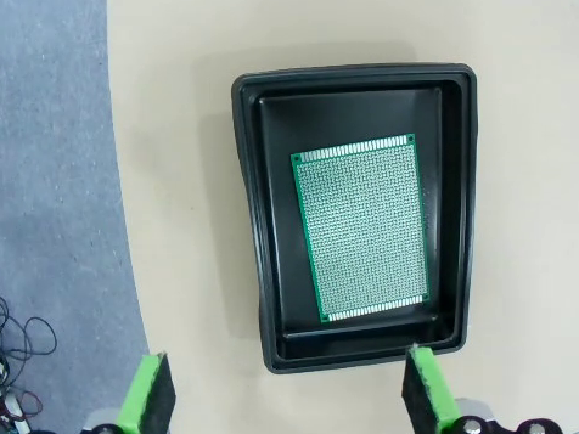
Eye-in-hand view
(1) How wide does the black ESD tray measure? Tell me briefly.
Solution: The real width of the black ESD tray is roughly 0.133 m.
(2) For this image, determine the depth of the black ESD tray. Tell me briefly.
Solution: The black ESD tray lies at roughly 0.257 m from the camera.
